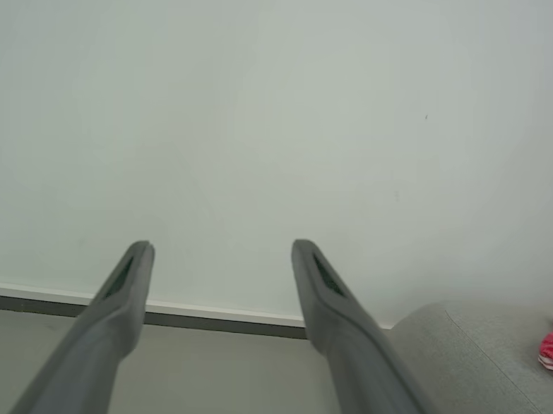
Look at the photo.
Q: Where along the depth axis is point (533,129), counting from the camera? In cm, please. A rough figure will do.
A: 81
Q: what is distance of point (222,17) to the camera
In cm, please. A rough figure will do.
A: 55
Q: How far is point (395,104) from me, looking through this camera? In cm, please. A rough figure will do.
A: 70
